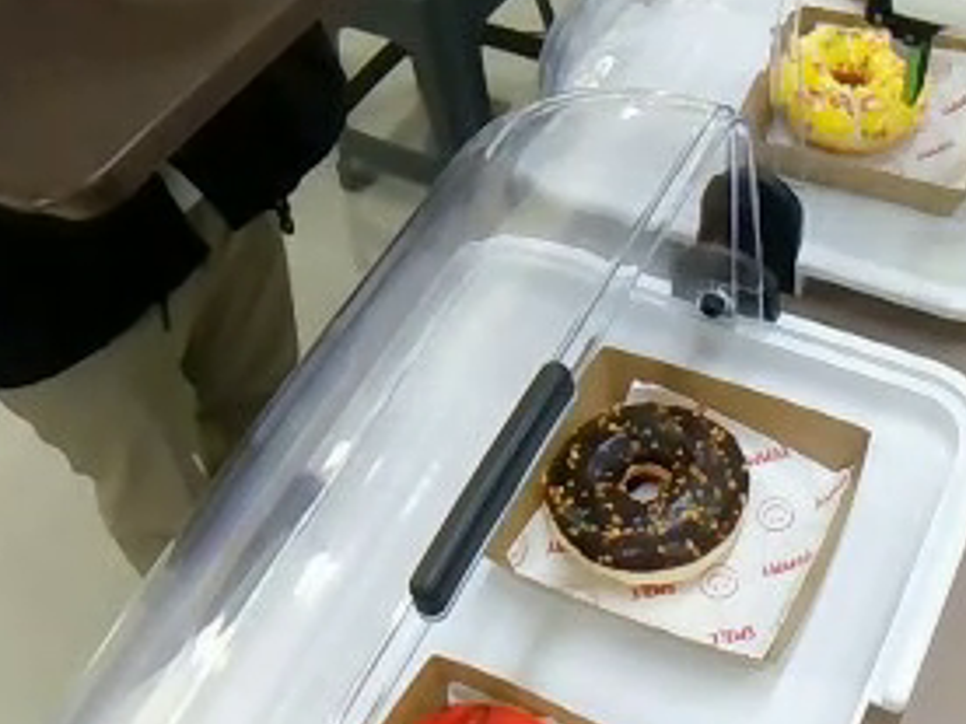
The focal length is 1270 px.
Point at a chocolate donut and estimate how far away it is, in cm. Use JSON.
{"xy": [649, 484], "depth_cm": 60.3}
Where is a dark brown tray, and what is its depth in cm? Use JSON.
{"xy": [50, 68], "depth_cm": 48.7}
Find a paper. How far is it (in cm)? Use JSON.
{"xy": [736, 610], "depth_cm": 56.9}
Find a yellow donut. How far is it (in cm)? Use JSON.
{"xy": [845, 75], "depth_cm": 74.6}
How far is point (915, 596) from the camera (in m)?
0.575
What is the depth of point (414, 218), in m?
0.723
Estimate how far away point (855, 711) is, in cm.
55.3
